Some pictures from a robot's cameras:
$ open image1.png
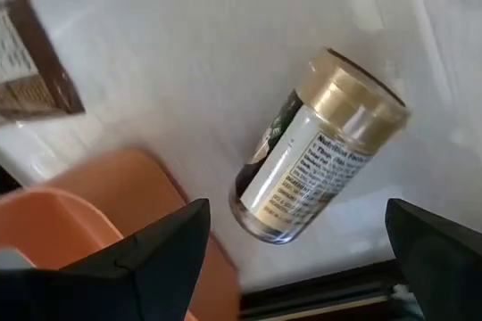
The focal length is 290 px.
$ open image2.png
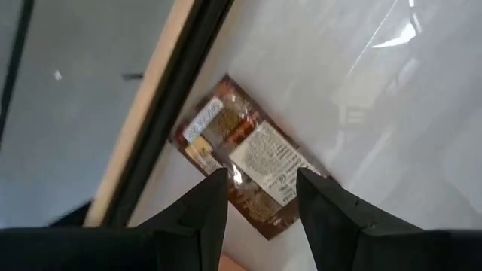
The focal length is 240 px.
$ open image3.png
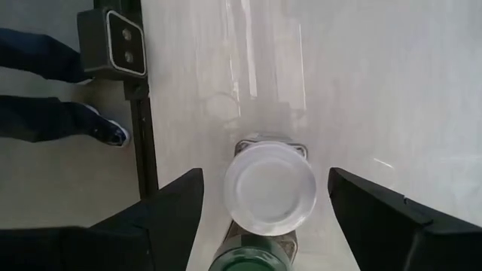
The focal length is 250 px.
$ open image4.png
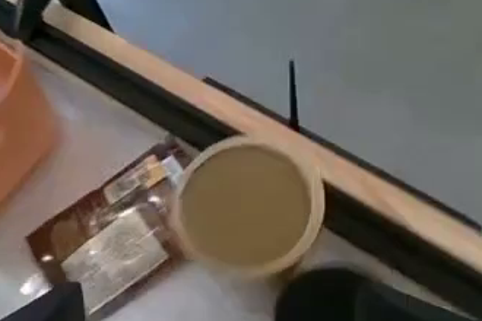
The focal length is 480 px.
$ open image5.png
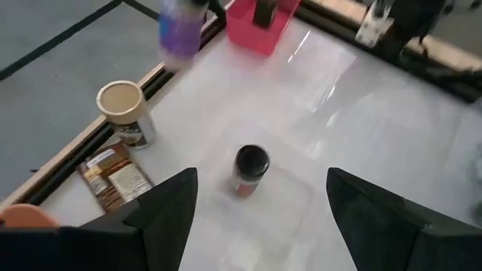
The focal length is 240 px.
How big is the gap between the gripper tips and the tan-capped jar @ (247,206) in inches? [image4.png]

It measures 3.3 inches.

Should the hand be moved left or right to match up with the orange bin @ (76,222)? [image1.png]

Hmm, left.

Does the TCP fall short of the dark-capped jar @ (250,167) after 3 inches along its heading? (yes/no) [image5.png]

yes

